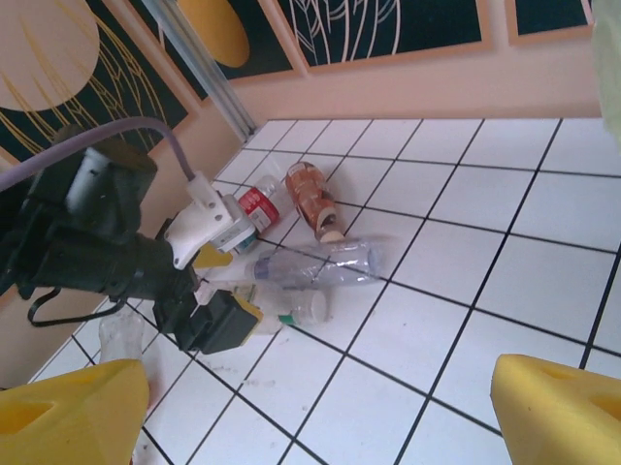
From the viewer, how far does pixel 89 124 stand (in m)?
0.715

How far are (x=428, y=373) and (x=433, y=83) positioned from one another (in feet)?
1.389

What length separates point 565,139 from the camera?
470 mm

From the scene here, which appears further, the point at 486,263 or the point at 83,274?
the point at 486,263

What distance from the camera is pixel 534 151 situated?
1.571 ft

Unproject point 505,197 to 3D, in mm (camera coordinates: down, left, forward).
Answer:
(-47, -233, 456)

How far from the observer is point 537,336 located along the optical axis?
342mm

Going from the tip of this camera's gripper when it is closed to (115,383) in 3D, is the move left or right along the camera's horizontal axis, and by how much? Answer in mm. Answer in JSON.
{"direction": "left", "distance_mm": 43}

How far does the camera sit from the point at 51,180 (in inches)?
9.93

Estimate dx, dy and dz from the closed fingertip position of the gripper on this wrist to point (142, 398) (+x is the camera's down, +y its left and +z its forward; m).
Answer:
(0.004, 0.042, -0.002)

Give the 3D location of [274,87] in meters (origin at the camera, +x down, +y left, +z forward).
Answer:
(-0.309, 0.075, 0.793)

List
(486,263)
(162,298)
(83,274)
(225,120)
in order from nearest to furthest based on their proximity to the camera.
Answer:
(83,274) → (162,298) → (486,263) → (225,120)

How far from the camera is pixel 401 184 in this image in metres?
0.551

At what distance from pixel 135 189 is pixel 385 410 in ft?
0.961

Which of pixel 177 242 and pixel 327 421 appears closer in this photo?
pixel 177 242

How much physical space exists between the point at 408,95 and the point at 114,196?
500 millimetres

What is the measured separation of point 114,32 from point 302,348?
68.3 cm

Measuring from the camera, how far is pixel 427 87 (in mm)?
585

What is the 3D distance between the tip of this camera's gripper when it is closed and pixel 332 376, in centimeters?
33.6

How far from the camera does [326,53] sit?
25.40 inches

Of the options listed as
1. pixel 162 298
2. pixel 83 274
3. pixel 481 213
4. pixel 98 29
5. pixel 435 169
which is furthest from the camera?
pixel 98 29

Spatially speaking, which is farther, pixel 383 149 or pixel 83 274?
pixel 383 149

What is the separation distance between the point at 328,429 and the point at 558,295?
254 millimetres

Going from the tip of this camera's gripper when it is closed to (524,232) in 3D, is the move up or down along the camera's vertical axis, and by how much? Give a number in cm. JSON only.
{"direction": "up", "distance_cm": 3.8}

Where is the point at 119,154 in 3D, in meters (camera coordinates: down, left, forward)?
(-0.058, 0.135, 0.270)

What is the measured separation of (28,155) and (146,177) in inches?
21.10

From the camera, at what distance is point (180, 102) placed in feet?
2.735
